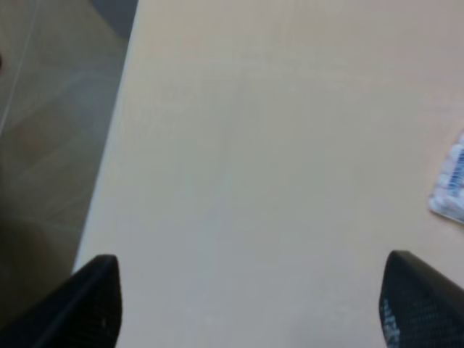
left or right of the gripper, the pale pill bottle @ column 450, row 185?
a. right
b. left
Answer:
a.
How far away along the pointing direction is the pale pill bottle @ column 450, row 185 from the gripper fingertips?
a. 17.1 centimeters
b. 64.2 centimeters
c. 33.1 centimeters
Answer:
a.
